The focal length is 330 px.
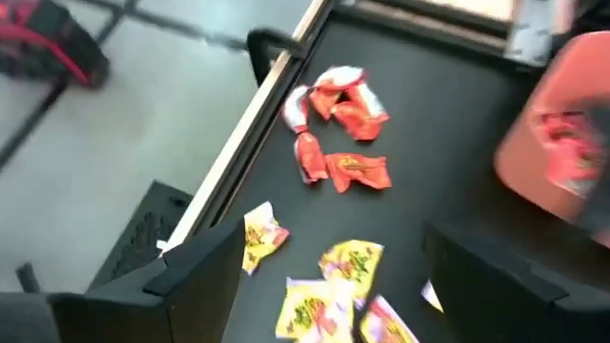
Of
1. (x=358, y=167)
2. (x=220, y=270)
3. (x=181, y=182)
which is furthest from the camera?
(x=181, y=182)

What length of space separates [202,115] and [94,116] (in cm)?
50.2

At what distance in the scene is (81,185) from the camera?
4.464ft

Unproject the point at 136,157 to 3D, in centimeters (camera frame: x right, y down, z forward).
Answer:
(-71.5, -5.8, 139.9)

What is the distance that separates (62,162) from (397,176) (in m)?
1.514

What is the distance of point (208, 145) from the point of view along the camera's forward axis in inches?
55.43

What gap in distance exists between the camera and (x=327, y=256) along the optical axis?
386 mm

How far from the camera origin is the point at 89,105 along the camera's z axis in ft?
4.983

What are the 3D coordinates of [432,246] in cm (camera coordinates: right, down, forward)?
(3.8, 2.2, 9.8)

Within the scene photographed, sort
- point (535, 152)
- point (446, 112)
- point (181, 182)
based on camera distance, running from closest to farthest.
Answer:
1. point (535, 152)
2. point (446, 112)
3. point (181, 182)

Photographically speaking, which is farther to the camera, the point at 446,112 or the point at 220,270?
the point at 446,112

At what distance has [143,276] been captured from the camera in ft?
0.212

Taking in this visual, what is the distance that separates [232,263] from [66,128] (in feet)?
5.746

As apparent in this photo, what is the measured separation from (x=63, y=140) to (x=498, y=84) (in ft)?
5.440

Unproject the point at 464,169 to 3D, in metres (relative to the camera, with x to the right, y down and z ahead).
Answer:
(0.212, -0.002, 0.438)

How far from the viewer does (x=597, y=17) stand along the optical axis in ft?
1.330

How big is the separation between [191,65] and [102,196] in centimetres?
71.6

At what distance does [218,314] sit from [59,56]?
65.02 inches

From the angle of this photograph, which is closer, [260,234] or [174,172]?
[260,234]

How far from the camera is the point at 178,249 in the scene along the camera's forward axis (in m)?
0.078

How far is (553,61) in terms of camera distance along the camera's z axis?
0.476m

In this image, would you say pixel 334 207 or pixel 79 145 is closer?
pixel 334 207

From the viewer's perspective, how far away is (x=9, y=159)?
1.424 metres
